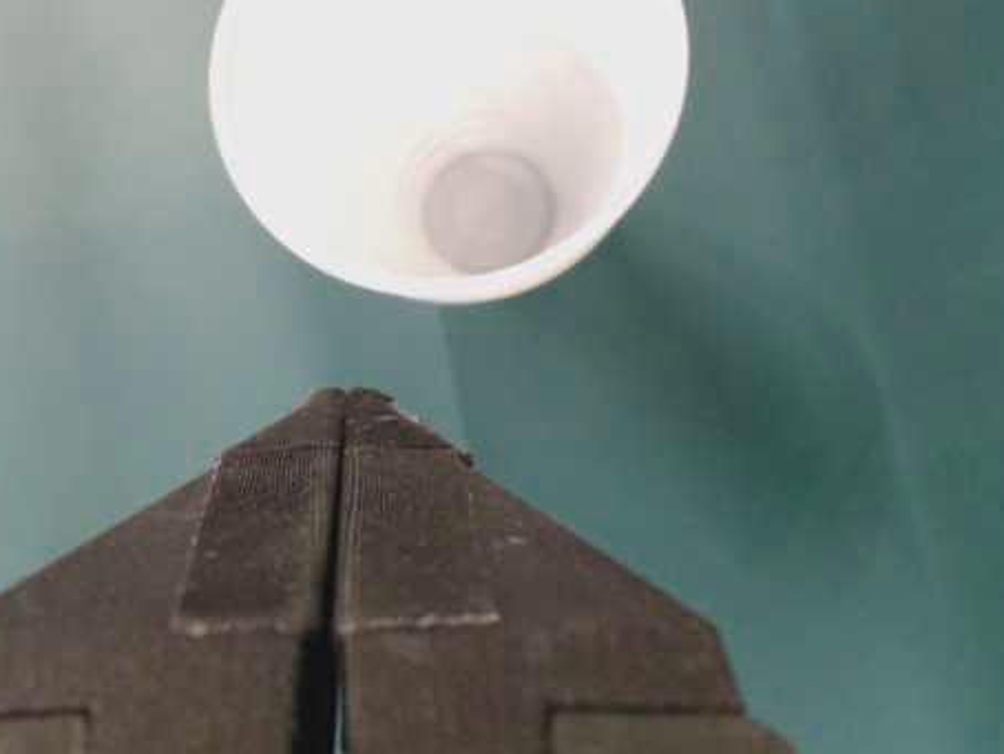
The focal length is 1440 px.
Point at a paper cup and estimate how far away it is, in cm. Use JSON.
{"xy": [447, 85], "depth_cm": 29.8}
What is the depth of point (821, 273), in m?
0.294
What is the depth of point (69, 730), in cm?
8.7
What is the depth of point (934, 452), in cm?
28.4
